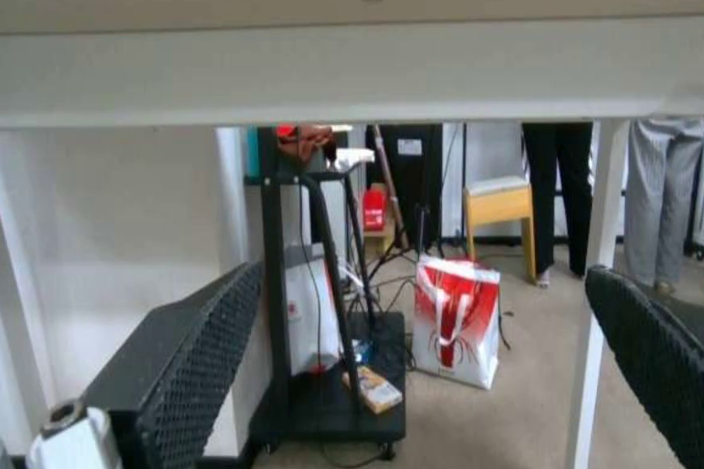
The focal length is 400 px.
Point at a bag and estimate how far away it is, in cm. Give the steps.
Pixel: (456, 292)
Edges: (414, 320), (498, 324)
Apparent size = √((498 - 414)² + (324 - 320)²) = 84 px
Real size ≈ 28.3 cm
Depth = focal length · real size / apparent size = 400 · 28.3 / 84 = 134.8 cm
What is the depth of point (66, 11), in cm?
21.4
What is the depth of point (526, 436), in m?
1.125
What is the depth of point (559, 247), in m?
2.675
